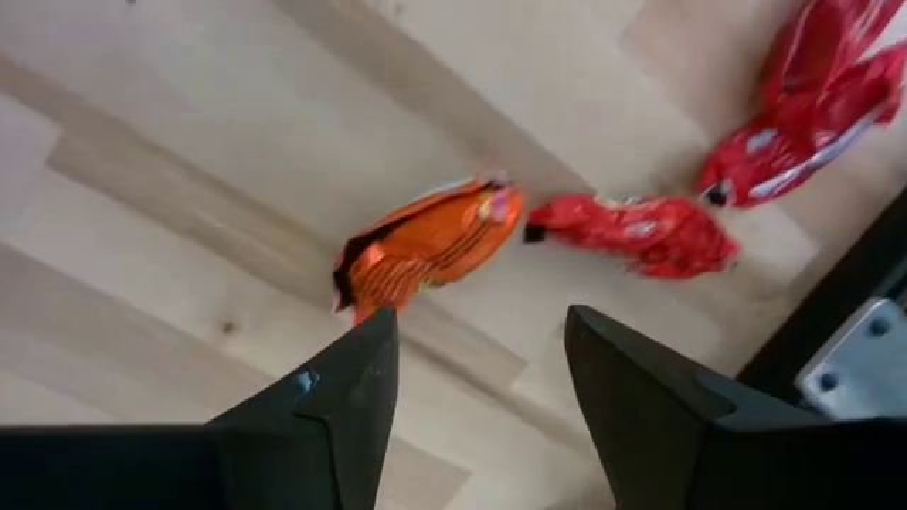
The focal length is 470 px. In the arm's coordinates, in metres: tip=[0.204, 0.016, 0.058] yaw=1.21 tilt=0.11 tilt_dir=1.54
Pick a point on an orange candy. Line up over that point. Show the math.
Orange candy: pixel (424, 248)
Going straight down, the gripper lands at: (466, 260)
Gap right in the picture ≈ -0.014 m
Gap up in the picture ≈ 0.003 m
Picture right, in the arm's axes = (cos(yaw), sin(yaw)) = (cos(1.21), sin(1.21)) = (0.353, 0.936)
Picture up, in the arm's axes = (-sin(yaw), cos(yaw)) = (-0.936, 0.353)
Move = gap right * picture right + gap up * picture up = -0.014 * (0.353, 0.936) + 0.003 * (-0.936, 0.353) = (-0.008, -0.012) m
New position = tip + move = (0.204, 0.016) + (-0.008, -0.012) = (0.196, 0.004) m
Distance to move = sqrt((-0.008)^2 + (-0.012)^2) = 0.014 m
Lined up before moving (within 0.02 m)? 0.014 < 0.02, so yes
